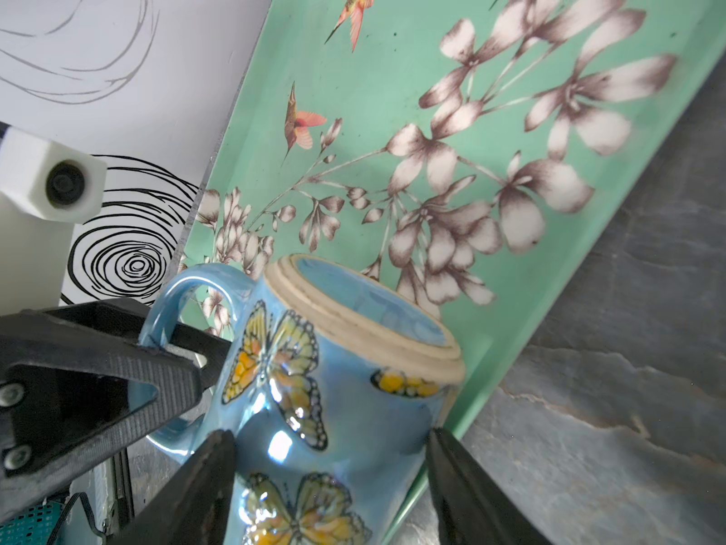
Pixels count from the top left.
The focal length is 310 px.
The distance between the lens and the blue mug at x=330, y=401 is 9 cm.
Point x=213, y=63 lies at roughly 36 cm from the camera.
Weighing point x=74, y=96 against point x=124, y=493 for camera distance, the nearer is point x=74, y=96.
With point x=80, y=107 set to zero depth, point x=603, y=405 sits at -19 cm.
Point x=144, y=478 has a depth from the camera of 34 cm.
